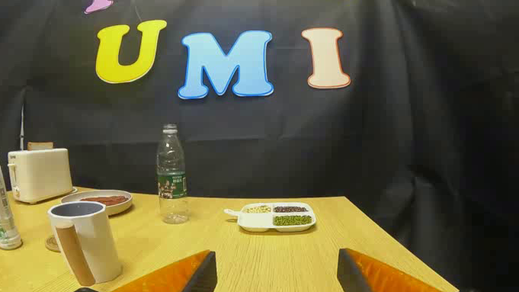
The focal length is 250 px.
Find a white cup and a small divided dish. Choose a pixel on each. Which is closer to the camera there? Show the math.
White cup: at (78, 217), depth ≈ 19.8 cm
Small divided dish: at (254, 221), depth ≈ 47.5 cm
Comparison: 19.8 < 47.5
Closer to the camera: white cup
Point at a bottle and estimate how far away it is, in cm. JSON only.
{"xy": [173, 187], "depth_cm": 48.1}
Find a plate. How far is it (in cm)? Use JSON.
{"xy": [105, 193], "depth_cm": 59.7}
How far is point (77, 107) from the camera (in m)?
0.77
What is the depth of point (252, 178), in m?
0.86
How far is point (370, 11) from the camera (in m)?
0.84
